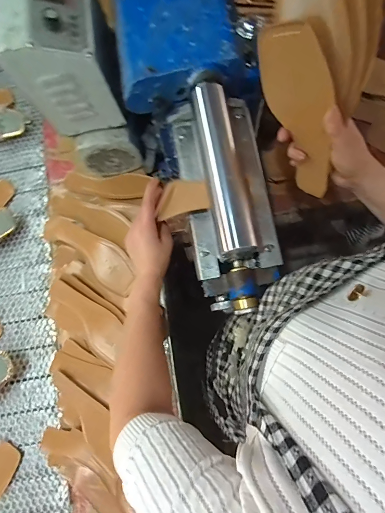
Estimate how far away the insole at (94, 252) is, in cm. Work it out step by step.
Edges: (49, 218), (132, 282)
Actual size: about 22.4 cm
Apparent size = sqrt((132 - 49)^2 + (282 - 218)^2) = 105 px
Focal length: about 310 px
Depth = focal length * actual size / apparent size = 310 * 22.4 / 105 = 66.1 cm
